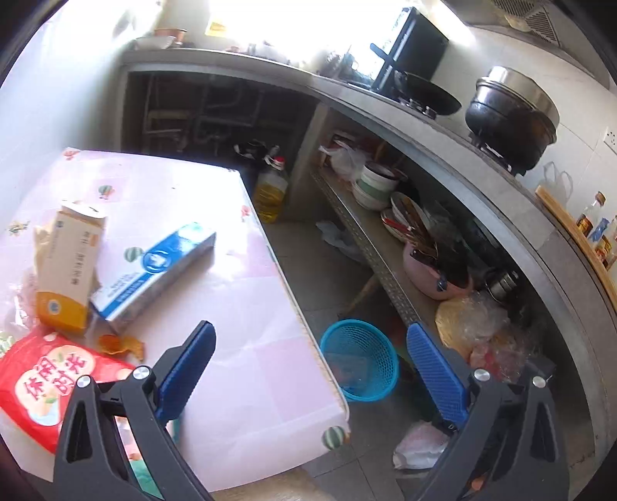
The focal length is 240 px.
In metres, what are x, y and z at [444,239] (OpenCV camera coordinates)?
(0.493, -0.071, 0.759)

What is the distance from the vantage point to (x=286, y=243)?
116.3 cm

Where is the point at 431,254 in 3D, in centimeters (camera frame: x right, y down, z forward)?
(33.2, -1.3, 58.3)

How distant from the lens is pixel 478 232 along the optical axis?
0.674 metres

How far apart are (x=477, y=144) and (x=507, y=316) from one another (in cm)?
49.3

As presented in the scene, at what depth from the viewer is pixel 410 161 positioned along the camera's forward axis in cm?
111.9

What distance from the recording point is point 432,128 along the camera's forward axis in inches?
16.54

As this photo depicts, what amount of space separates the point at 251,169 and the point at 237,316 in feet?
3.467

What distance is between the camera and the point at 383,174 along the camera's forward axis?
2.650ft

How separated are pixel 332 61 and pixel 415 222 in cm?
129.8

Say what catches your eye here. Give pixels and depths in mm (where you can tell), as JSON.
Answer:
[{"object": "blue-and-white box", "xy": [155, 270], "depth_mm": 239}, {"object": "yellow-orange box", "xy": [69, 265]}, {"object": "blue mesh basket", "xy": [380, 388]}, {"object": "red snack bag", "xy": [41, 382]}, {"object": "orange wrapper scrap", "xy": [118, 344], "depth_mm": 184}, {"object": "pink tablecloth", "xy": [250, 328], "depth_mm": 276}]

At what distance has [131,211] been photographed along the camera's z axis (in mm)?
327

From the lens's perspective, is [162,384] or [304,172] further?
[304,172]

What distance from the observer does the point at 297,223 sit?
1.313 meters

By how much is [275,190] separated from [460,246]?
2.833 feet

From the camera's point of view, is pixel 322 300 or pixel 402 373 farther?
pixel 322 300

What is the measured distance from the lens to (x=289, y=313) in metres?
0.314
